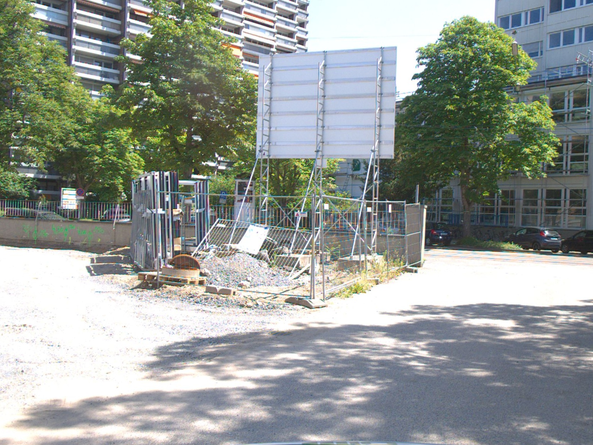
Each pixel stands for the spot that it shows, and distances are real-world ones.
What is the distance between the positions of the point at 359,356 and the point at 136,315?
4.29 meters

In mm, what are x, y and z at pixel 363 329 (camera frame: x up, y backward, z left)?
(-1529, -8932, -1000)

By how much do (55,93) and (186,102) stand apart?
15.1 m

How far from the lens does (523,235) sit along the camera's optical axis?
36.9m

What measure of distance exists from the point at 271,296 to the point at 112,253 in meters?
12.3

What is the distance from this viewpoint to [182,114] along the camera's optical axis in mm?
26737

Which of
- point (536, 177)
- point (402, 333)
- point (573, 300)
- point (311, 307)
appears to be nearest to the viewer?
point (402, 333)

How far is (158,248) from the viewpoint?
14.8 m

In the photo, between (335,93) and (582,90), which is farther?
(582,90)

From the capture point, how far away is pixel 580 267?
23.8 m

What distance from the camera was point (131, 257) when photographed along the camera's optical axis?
19.8 metres

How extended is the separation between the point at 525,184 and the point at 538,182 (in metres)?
1.06

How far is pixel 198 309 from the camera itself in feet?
33.9

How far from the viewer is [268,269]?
53.5 feet

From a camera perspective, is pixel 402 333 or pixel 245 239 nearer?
pixel 402 333

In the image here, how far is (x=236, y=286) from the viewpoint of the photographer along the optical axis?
1317 centimetres

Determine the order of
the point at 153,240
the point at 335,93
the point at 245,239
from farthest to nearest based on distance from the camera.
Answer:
1. the point at 335,93
2. the point at 245,239
3. the point at 153,240

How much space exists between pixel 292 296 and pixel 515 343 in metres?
4.93

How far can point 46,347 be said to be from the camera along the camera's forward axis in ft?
24.9

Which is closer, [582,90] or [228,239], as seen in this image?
[228,239]

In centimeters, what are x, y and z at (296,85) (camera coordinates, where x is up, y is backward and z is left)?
(453, -2079, -1)

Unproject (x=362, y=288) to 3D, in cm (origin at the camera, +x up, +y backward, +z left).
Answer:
(-137, -1298, -143)

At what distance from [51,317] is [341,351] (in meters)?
4.80
